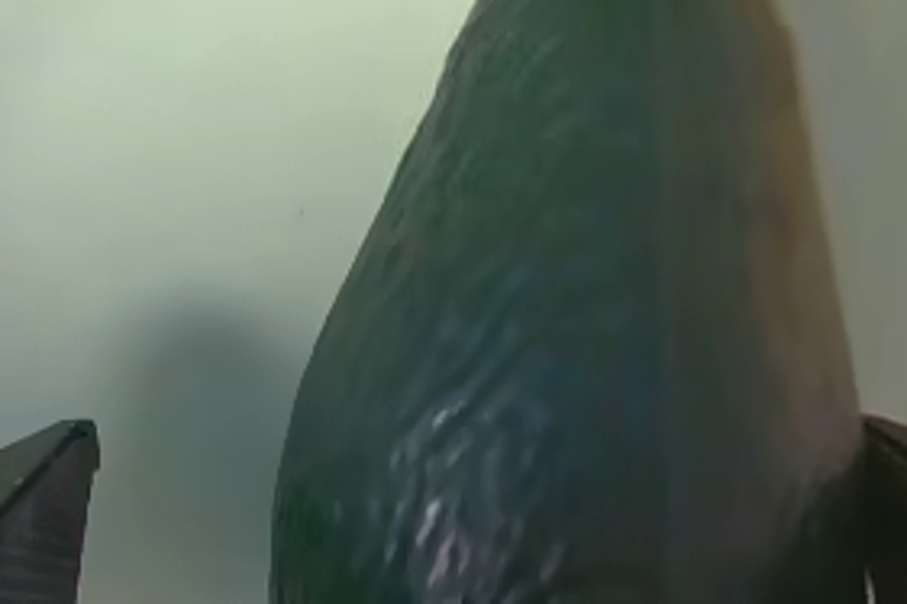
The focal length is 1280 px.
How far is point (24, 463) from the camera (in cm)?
11.2
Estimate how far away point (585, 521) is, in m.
0.09
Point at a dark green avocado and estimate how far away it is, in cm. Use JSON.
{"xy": [566, 566], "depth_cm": 9.1}
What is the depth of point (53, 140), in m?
0.14
